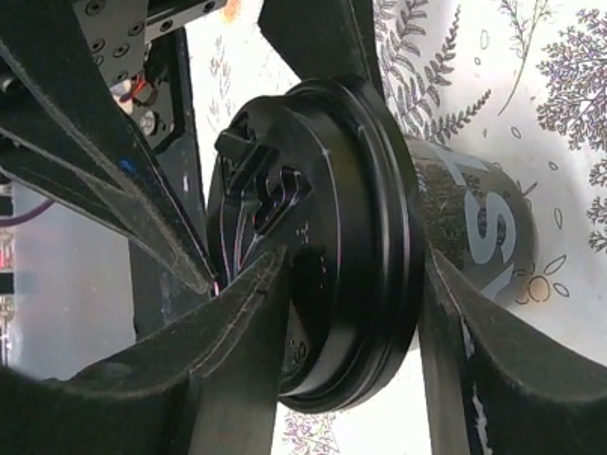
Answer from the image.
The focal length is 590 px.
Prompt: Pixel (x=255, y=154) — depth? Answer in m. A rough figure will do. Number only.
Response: 0.16

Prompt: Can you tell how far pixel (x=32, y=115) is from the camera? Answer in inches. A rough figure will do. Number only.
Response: 7

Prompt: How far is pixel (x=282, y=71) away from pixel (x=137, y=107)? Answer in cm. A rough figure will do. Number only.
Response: 20

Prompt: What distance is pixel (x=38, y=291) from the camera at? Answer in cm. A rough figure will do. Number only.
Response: 73

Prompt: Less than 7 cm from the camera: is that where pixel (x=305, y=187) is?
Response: no

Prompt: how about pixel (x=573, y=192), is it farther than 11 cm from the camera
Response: yes

